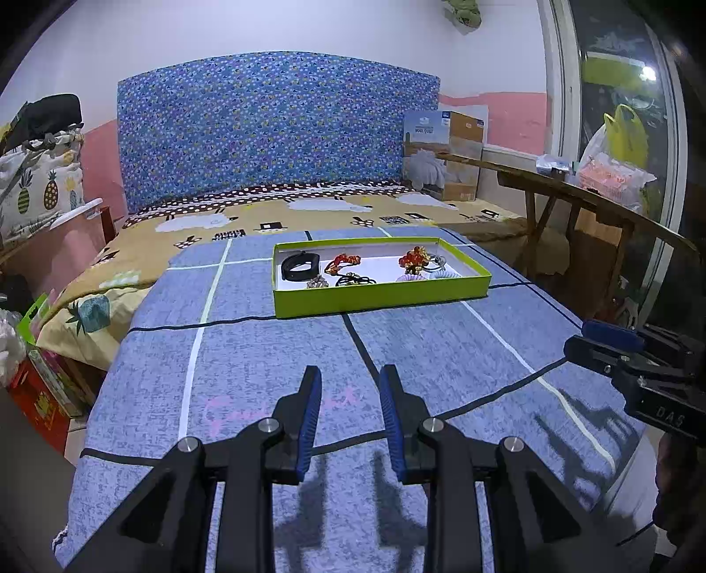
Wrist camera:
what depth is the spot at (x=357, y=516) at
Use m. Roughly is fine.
0.12 meters.

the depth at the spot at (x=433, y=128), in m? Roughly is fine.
1.20 meters.

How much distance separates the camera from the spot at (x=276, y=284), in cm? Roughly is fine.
33 centimeters.

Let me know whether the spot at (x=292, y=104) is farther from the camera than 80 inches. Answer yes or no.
No.

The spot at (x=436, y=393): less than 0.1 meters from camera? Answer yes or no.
No.

